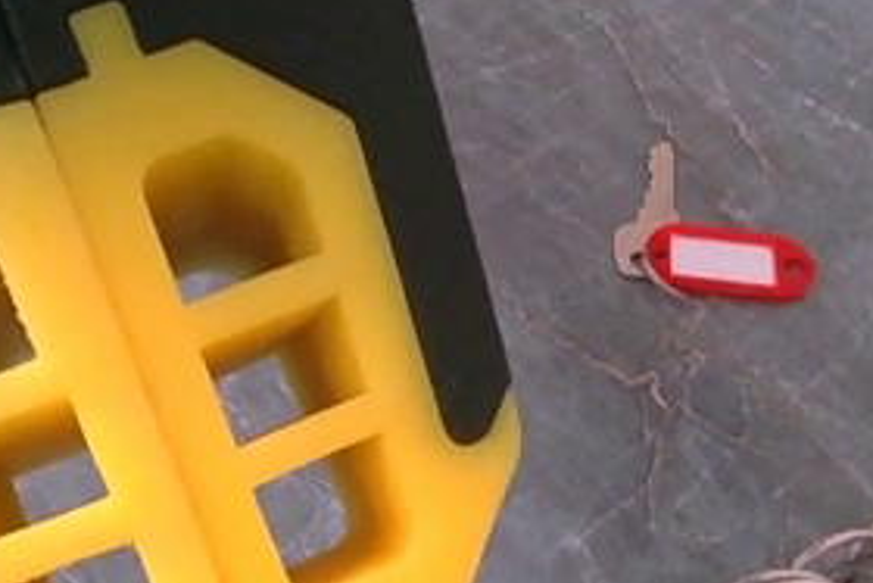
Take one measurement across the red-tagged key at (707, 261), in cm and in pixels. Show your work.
True span ≈ 4.9 cm
Edges: (645, 254), (816, 274)
Span in pixels = √((816 - 645)² + (274 - 254)²) = 172 px
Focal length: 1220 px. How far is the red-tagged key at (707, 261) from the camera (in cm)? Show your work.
Depth = focal length · true span / span in pixels = 1220 · 4.9 / 172 = 34.8 cm
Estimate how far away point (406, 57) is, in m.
0.088
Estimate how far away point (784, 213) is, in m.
0.360
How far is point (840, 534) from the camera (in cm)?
30.3
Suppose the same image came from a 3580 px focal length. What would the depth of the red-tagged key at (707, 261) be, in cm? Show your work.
Depth = focal length · true span / span in pixels = 3580 · 4.9 / 172 = 102.0 cm
